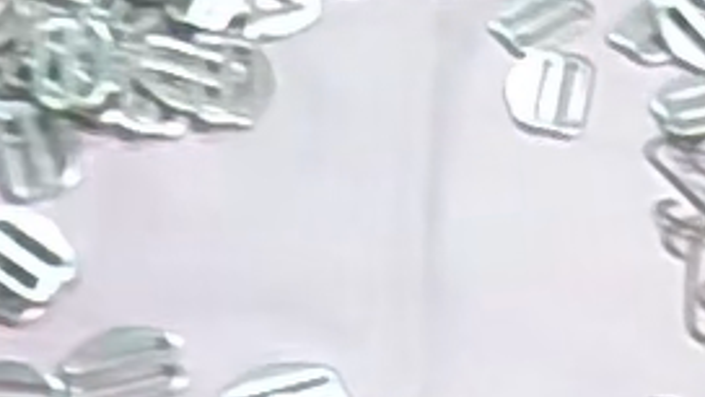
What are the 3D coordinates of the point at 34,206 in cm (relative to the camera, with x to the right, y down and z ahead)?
(-9.2, 0.3, 46.0)

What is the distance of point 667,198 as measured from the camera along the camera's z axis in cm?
44.3

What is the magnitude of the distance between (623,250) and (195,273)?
4.87 inches

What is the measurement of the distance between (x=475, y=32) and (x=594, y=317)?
0.372 feet

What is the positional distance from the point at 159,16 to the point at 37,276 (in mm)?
98

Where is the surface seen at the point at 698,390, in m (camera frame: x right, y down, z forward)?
(0.094, 0.052, 0.404)

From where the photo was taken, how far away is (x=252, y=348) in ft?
1.398

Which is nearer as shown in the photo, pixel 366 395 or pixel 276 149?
pixel 366 395

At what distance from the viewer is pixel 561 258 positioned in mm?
436

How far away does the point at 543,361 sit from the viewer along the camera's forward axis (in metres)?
0.415

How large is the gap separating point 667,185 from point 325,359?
11.5 cm

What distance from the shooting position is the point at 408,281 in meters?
0.436

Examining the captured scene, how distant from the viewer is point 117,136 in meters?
0.473

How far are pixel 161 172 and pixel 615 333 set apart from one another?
0.146m

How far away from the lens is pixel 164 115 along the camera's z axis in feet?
1.559

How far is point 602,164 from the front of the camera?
0.453m

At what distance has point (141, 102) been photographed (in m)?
0.476

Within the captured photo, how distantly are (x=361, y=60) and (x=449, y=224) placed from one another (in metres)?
0.069

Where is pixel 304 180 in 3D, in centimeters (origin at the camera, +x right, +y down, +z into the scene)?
(-1.4, -0.5, 46.1)
